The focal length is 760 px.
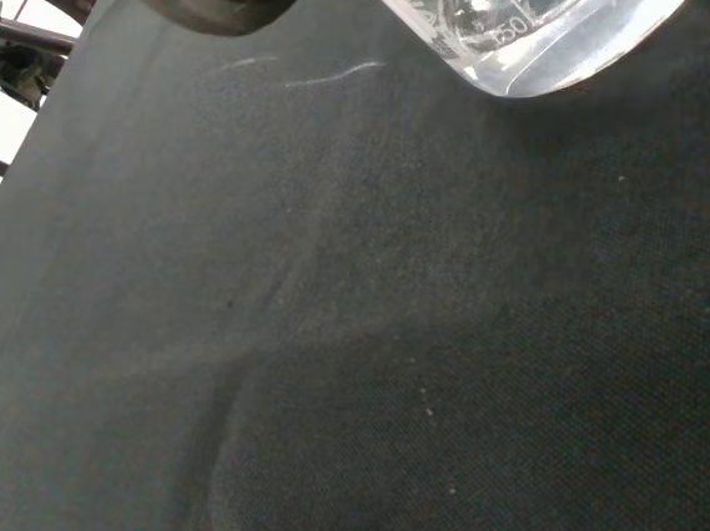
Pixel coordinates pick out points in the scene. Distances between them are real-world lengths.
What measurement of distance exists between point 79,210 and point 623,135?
32.2 centimetres

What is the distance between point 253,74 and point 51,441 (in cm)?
15.6

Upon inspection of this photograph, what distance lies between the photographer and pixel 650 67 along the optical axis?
5.57 inches

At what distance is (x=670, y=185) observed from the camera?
125 millimetres

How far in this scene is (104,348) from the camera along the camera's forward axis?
10.86 inches

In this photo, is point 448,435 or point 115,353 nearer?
point 448,435

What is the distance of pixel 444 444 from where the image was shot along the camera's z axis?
13.4 centimetres

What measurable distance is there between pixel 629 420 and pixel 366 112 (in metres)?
0.129

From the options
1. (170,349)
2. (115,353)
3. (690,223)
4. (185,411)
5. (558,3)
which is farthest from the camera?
(115,353)

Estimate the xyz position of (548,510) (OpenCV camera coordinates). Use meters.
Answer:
(0.028, 0.036, 0.113)

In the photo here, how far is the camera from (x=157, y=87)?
39.9 centimetres

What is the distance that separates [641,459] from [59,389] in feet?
0.785

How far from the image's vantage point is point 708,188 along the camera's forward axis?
4.71 inches

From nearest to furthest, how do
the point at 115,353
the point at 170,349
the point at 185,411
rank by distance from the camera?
1. the point at 185,411
2. the point at 170,349
3. the point at 115,353

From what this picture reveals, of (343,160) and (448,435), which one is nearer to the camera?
(448,435)

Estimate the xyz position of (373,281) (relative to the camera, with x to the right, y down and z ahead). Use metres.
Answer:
(0.004, 0.004, 0.173)

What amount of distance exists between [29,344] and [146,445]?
0.520ft

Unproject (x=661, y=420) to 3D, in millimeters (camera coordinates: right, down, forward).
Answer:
(43, 22, 107)

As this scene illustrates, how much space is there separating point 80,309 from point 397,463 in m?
0.216

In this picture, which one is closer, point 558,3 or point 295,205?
point 558,3

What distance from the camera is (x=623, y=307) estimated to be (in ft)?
0.394

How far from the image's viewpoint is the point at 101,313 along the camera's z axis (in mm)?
296

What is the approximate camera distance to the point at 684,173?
0.124 metres
